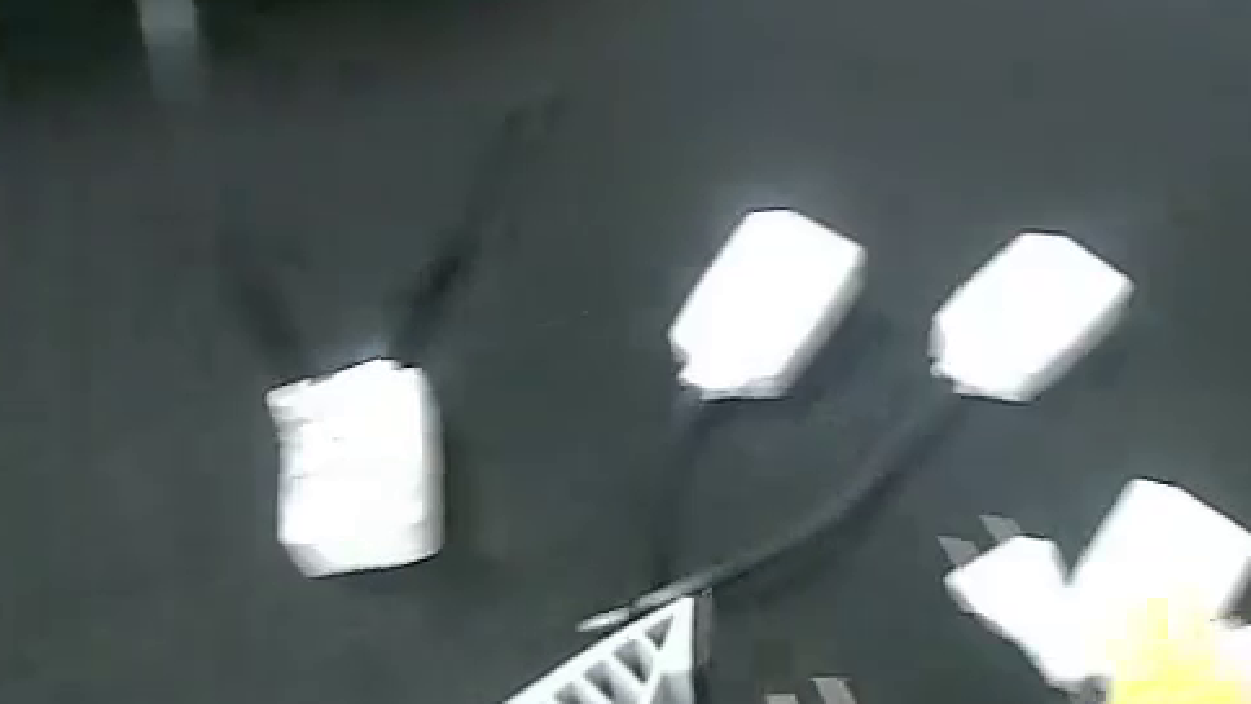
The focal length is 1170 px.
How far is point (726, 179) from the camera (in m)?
0.374
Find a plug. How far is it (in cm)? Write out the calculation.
Location: (786, 275)
Edge pixels: (702, 396), (822, 225)
Apparent size = sqrt((822 - 702)^2 + (396 - 225)^2) = 209 px
Physical size ≈ 6.0 cm
Distance from the camera = focal length * physical size / apparent size = 1170 * 6.0 / 209 = 33.6 cm
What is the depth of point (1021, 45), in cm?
42.2
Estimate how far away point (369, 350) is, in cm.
32.6
